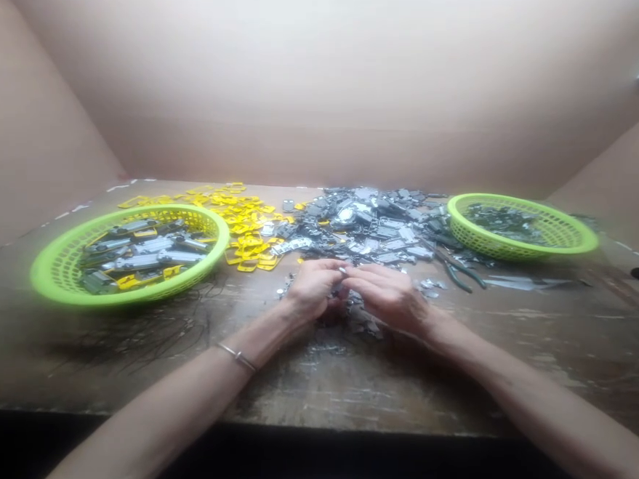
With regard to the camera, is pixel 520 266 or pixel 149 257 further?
pixel 520 266

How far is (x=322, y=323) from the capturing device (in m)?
0.31

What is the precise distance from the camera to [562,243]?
1.425ft

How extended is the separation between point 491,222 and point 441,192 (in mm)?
221

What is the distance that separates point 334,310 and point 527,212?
0.49 metres

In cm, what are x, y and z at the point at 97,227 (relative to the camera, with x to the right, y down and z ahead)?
(-34.1, -2.3, 33.6)

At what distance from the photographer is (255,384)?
247 millimetres

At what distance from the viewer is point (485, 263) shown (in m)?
0.43

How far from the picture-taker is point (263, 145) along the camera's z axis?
0.59 m

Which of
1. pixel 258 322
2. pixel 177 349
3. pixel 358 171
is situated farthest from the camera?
pixel 358 171

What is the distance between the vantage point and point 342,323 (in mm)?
308

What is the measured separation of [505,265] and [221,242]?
48.8 centimetres

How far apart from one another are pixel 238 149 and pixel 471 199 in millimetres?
594

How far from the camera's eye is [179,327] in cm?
29.1

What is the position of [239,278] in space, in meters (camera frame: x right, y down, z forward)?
(-0.128, 0.081, 0.362)

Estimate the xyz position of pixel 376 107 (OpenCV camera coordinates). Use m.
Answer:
(0.139, -0.433, 0.551)

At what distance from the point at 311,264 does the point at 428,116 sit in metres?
0.60

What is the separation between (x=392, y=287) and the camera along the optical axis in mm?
239

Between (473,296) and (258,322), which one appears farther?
(473,296)

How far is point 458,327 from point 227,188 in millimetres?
607

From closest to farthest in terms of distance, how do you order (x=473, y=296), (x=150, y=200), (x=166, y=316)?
(x=166, y=316)
(x=473, y=296)
(x=150, y=200)

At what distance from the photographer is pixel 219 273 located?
1.203 feet

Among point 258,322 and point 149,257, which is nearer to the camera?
point 258,322
